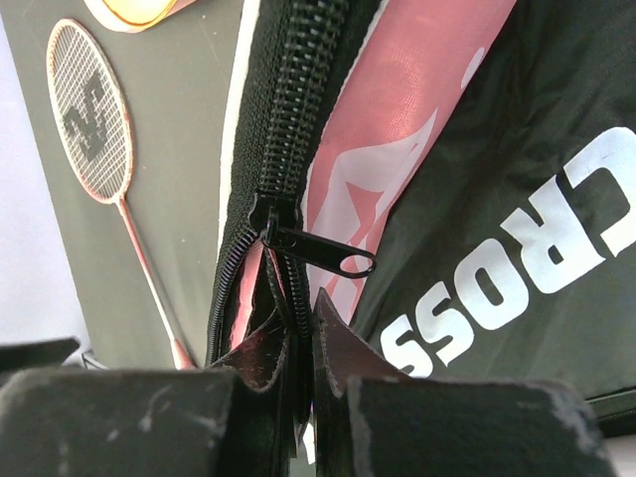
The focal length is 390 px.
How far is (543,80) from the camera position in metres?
0.201

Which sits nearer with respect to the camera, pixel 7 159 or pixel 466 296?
pixel 466 296

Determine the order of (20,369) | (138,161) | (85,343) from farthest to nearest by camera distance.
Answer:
(85,343) > (138,161) > (20,369)

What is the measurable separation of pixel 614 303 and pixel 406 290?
0.125 m

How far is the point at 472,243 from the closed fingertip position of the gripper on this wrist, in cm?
14.4

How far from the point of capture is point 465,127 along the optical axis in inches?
9.19

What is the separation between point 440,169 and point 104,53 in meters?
0.450

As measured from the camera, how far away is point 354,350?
87mm

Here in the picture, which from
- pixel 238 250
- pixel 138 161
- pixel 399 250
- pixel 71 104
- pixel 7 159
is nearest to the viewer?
pixel 238 250

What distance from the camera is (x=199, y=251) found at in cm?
45.8

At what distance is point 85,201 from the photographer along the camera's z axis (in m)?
0.621

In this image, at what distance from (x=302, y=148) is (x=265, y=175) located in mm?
11

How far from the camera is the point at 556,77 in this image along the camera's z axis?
19.7 cm

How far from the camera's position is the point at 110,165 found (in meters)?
0.538

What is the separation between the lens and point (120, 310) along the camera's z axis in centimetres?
64.7

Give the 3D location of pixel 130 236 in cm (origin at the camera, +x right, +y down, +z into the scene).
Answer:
(-26.0, -0.8, 53.9)

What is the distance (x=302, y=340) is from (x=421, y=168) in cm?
19.5

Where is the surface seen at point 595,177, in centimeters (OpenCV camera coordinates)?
(14.0, -3.3, 19.4)

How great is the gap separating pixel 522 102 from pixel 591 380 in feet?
0.536

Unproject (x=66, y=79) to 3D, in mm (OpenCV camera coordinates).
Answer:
(-363, -235, 555)

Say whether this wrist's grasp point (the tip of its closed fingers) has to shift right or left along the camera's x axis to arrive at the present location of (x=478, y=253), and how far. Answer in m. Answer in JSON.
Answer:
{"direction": "right", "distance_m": 0.106}

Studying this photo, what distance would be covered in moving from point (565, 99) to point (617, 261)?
0.087 metres

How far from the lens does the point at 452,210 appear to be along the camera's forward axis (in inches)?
9.93

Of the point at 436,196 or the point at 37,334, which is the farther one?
the point at 37,334

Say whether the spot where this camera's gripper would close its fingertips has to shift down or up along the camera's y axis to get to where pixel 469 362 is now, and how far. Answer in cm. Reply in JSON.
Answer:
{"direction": "down", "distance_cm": 6.3}

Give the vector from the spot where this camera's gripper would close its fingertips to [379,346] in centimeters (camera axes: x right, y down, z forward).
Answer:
(5.3, 6.4, 16.3)
